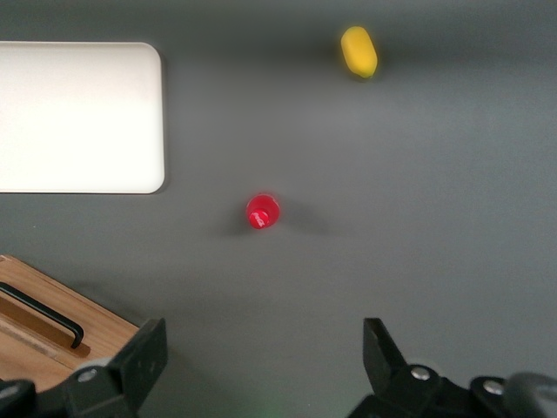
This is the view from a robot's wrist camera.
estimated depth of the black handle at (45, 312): 52.7 centimeters.
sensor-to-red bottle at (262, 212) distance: 45.8 centimeters.
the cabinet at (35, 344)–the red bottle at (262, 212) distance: 40.2 centimeters.
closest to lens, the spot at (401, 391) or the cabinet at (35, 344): The spot at (401, 391).
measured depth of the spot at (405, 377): 9.5 centimeters.
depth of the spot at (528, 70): 60.9 centimeters.
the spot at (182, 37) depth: 59.8 centimeters.
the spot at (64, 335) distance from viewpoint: 54.3 centimeters.
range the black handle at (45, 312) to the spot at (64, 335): 5.0 centimeters.
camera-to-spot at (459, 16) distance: 59.7 centimeters.
